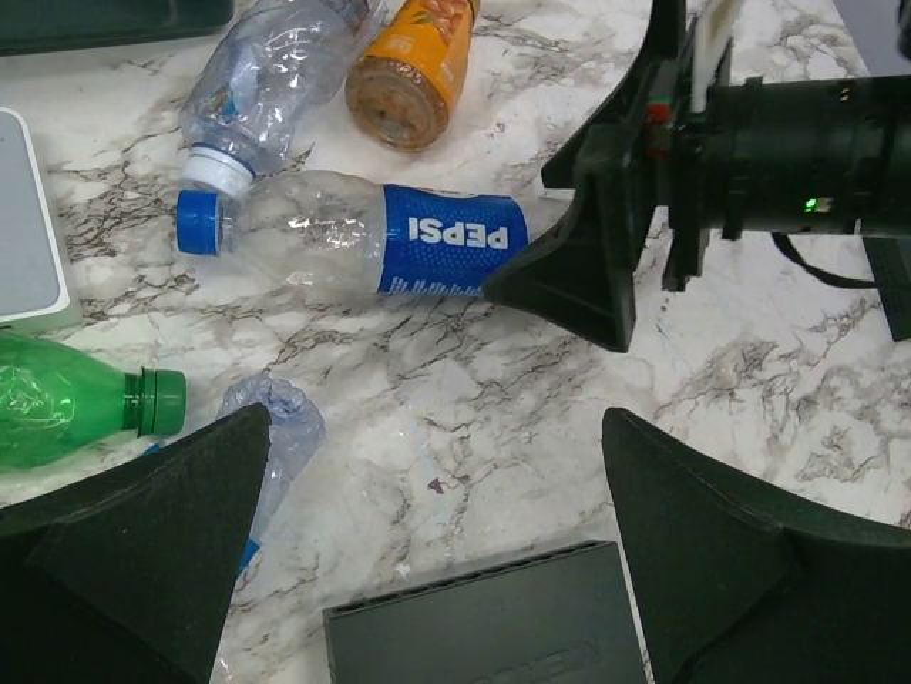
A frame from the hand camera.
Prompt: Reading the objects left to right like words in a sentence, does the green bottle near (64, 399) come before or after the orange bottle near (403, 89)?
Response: Before

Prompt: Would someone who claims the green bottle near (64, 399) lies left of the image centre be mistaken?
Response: No

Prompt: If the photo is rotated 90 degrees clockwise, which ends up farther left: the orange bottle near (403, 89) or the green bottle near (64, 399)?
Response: The green bottle

